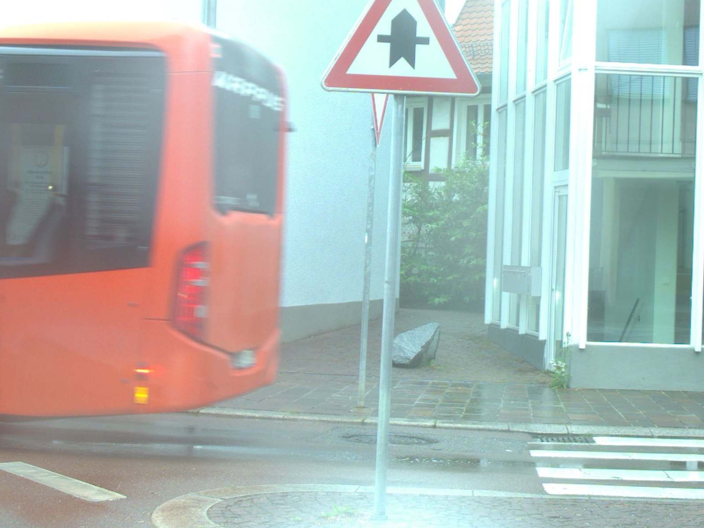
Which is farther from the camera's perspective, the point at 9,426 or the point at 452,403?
the point at 452,403

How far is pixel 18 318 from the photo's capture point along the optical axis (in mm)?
10418

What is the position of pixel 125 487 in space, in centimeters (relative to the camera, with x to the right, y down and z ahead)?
(-137, 135, 923)

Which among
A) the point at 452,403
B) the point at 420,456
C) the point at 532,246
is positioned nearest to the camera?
the point at 420,456

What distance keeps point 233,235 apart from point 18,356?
1.74 meters

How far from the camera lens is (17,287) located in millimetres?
10367

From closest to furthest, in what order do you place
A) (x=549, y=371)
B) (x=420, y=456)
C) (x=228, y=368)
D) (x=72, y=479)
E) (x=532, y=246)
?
(x=72, y=479) < (x=228, y=368) < (x=420, y=456) < (x=549, y=371) < (x=532, y=246)

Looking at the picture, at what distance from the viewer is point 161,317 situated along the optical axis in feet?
33.5

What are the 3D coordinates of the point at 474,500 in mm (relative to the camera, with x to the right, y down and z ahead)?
(708, 1361, 8857)

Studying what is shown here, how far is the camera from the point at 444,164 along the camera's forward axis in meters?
29.2

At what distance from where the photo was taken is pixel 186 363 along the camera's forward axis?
1018 centimetres

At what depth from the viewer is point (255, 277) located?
10281 mm

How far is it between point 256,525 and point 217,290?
2.48m

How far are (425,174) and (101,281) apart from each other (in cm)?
1953

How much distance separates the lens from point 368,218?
881 inches

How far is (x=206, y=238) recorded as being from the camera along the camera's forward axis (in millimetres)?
10114

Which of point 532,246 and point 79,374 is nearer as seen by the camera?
point 79,374

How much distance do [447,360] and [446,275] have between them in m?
8.99

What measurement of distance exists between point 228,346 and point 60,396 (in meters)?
1.22

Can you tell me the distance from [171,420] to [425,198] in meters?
19.7

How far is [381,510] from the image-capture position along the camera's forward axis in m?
8.47

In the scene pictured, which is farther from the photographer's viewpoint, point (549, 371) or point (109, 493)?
point (549, 371)

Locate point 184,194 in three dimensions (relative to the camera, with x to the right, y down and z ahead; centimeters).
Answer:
(-113, -47, 1031)
